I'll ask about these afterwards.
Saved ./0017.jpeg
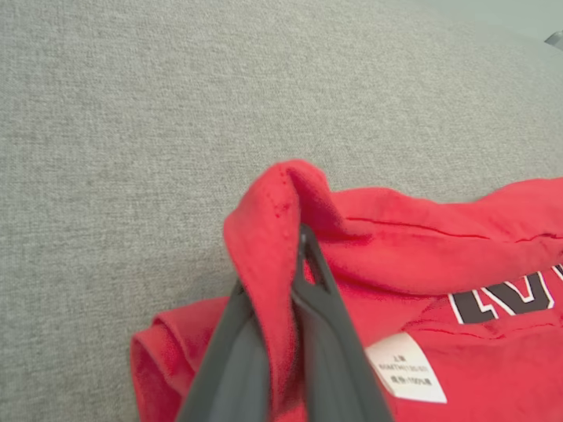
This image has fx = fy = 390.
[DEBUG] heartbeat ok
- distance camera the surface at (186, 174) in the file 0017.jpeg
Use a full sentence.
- Seen from the camera, the surface at (186, 174) in the file 0017.jpeg lies at a depth of 16 cm.
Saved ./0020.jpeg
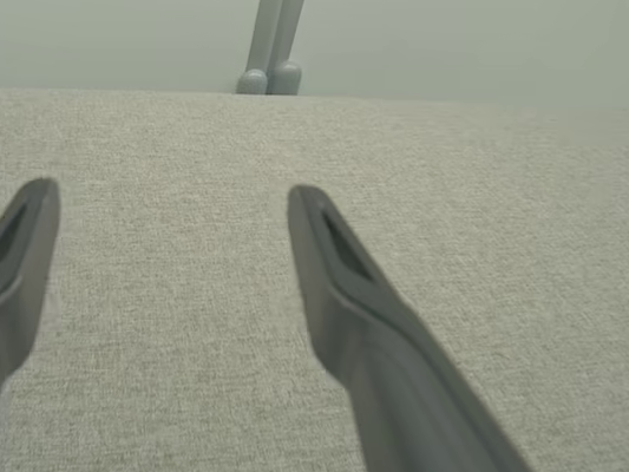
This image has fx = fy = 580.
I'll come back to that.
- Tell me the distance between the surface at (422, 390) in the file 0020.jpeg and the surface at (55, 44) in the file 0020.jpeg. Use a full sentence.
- Measured in 3D, the distance from the surface at (422, 390) in the file 0020.jpeg to the surface at (55, 44) in the file 0020.jpeg is 64 cm.
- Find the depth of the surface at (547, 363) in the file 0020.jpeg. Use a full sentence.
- The surface at (547, 363) in the file 0020.jpeg is at a depth of 28 cm.
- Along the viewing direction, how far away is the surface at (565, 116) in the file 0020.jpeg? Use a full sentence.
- The camera depth at the surface at (565, 116) in the file 0020.jpeg is 52 cm.
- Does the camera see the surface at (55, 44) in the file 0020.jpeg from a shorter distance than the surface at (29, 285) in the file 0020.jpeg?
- Nope
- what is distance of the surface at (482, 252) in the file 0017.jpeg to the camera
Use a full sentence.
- The range from the camera to the surface at (482, 252) in the file 0017.jpeg is 17 cm.
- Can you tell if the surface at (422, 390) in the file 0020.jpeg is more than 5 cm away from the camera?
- Yep
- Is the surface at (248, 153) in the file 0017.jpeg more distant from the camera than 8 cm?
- Yep
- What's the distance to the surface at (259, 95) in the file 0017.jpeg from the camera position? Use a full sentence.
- The z-distance from the camera to the surface at (259, 95) in the file 0017.jpeg is 20 cm.
